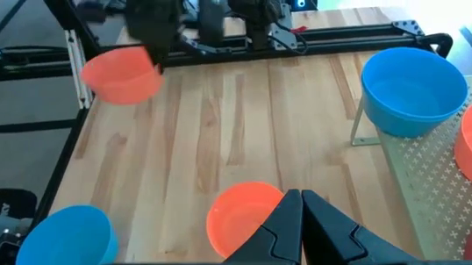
Which of these is closer to the viewer: the perforated tray or the blue bowl near [414, 83]? Reply in plain English.
That would be the perforated tray.
Give me the width of the blue bowl near [414, 83], please. Reply in plain English.
About 11 centimetres, judging by the image.
